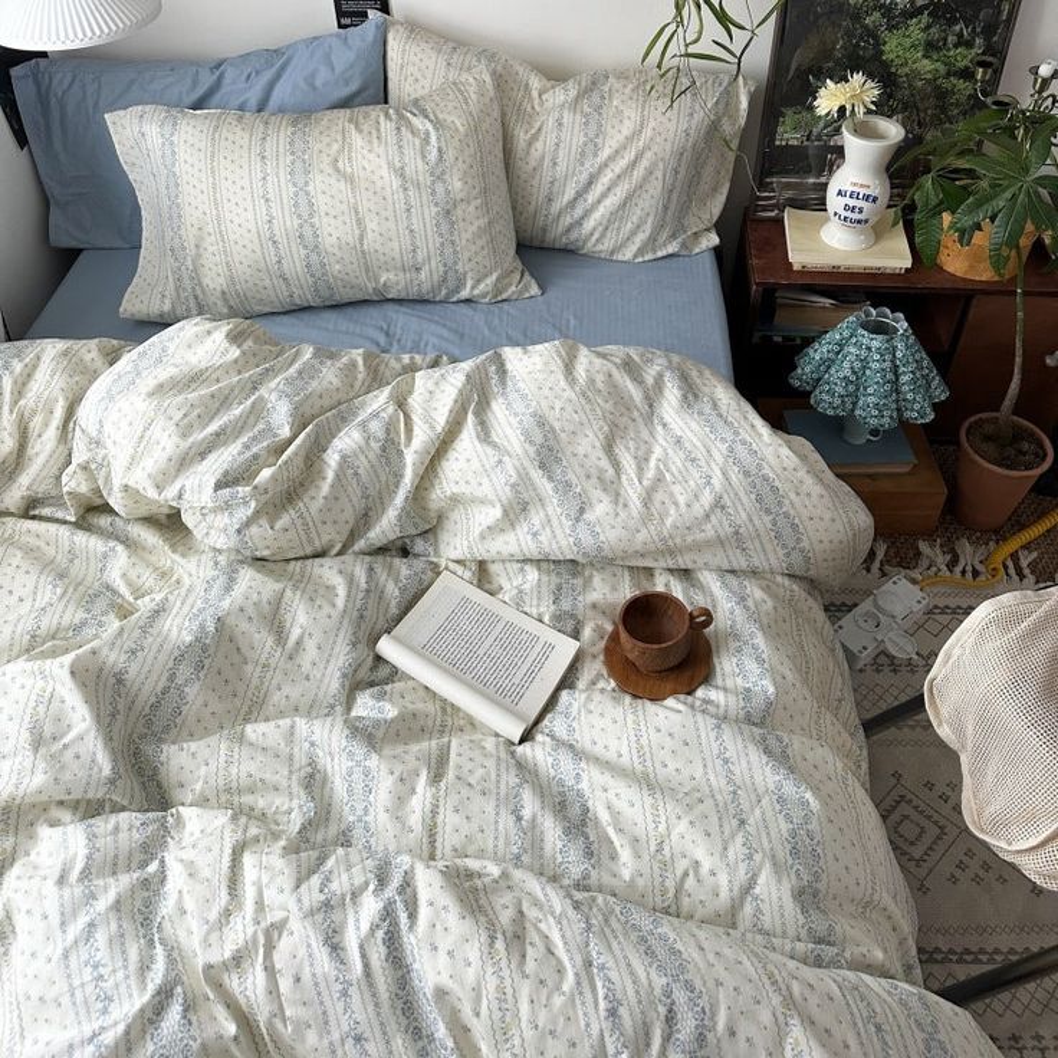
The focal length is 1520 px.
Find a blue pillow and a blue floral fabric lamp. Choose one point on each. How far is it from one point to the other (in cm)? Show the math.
Blue pillow: pixel (187, 85), depth ≈ 273.1 cm
Blue floral fabric lamp: pixel (866, 384), depth ≈ 257.5 cm
Difference across the image ≈ 131.0 cm
Depth difference = 273.1 - 257.5 = 15.6 cm
Distance = √(difference across the image² + depth difference²) = √(131.0² + 15.6²) = 131.9 cm
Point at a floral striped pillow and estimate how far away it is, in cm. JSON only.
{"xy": [318, 206], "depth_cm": 255.4}
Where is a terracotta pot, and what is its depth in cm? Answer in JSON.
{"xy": [992, 480], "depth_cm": 270.5}
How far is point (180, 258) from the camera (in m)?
2.624
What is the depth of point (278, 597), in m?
2.084
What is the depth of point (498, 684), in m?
2.065
